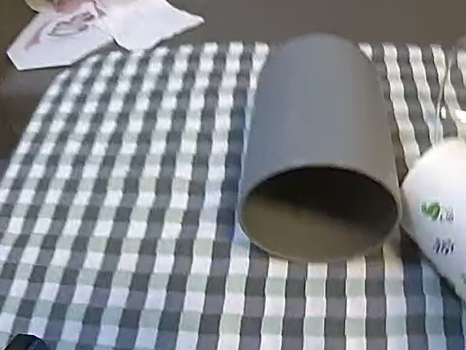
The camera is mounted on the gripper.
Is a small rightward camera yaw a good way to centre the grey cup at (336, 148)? yes
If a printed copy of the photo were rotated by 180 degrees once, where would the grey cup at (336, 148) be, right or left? left
